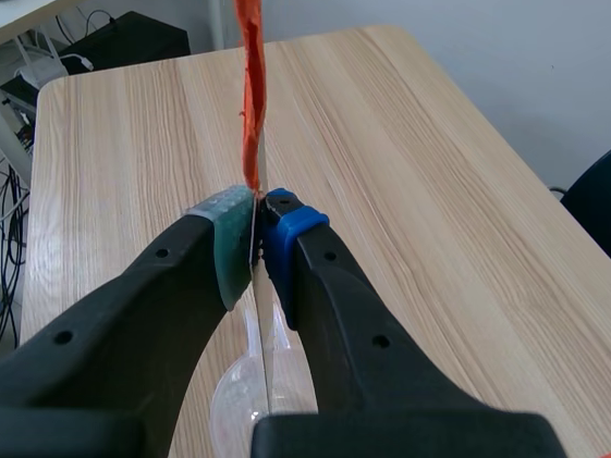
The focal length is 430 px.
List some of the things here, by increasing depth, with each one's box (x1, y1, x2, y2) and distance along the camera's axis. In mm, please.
clear plastic spoon: [209, 305, 317, 458], 364 mm
white power adapter: [20, 57, 69, 89], 1100 mm

